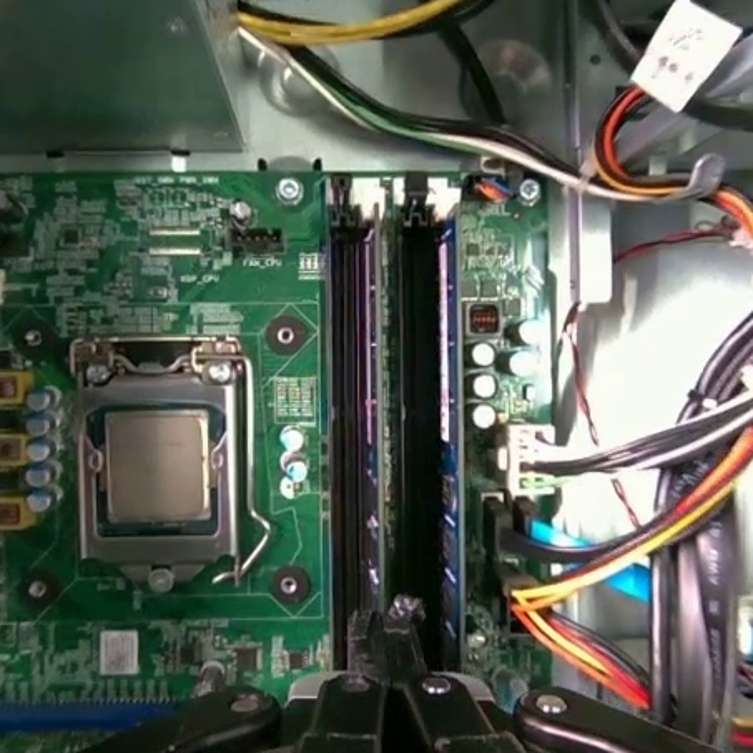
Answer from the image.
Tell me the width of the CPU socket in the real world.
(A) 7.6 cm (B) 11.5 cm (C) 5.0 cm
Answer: C
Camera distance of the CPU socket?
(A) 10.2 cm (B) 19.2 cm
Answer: B
